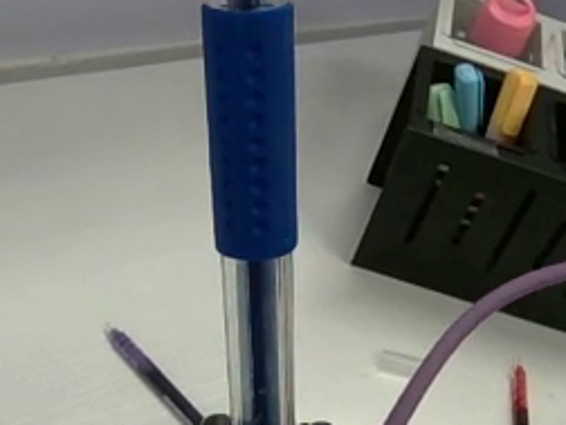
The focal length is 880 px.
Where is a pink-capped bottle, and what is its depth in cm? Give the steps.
Location: (501, 19)
Endpoints: (479, 12), (533, 29)
Apparent size = √((533 − 479)² + (29 − 12)²) = 57 px
Real size ≈ 4.1 cm
Depth = focal length × real size ÷ apparent size = 880 × 4.1 ÷ 57 = 63.3 cm
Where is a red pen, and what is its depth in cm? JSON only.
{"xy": [517, 421], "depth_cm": 59.0}
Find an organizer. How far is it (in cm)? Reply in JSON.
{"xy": [479, 216], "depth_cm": 59.5}
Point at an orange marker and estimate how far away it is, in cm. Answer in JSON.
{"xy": [515, 100], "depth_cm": 60.4}
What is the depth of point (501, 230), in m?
0.600
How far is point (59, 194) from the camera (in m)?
0.616
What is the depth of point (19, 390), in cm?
51.0
